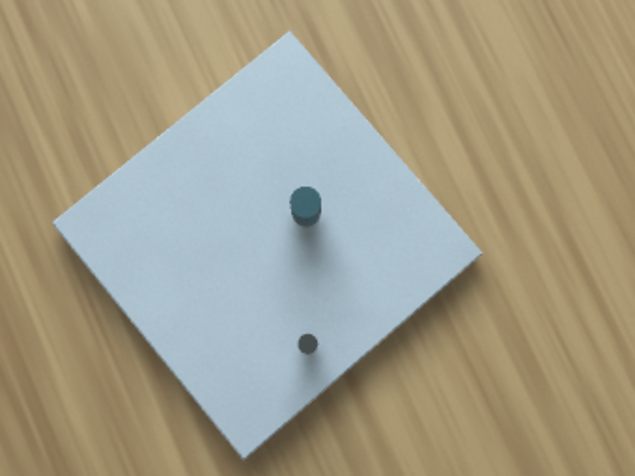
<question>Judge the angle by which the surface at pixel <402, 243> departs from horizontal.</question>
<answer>0°.</answer>
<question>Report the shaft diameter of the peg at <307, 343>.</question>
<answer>0.4cm.</answer>
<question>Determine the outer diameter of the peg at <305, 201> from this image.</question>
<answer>0.7cm.</answer>
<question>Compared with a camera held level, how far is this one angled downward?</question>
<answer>84°.</answer>
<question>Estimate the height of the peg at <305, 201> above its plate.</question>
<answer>2.0cm.</answer>
